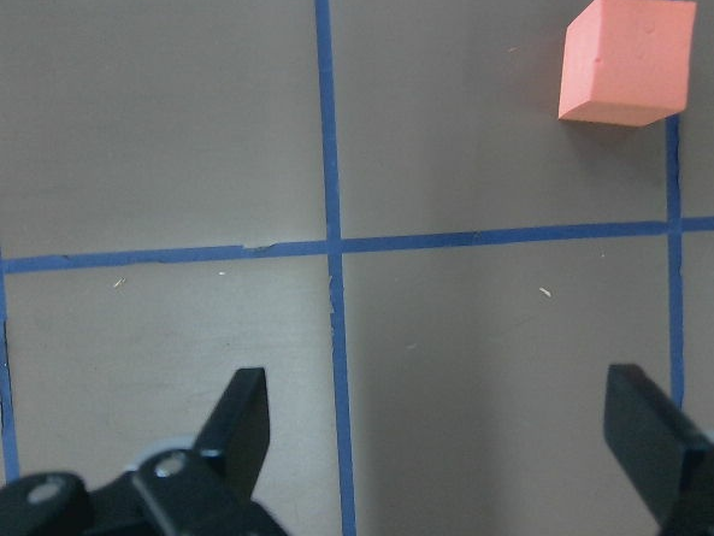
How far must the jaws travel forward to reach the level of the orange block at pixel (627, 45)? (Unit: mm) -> 203 millimetres along the approach axis.
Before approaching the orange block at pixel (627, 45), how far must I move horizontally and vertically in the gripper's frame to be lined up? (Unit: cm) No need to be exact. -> Aligning the claw with the orange block at pixel (627, 45) in the end effector's frame takes 12 centimetres right and 12 centimetres up.
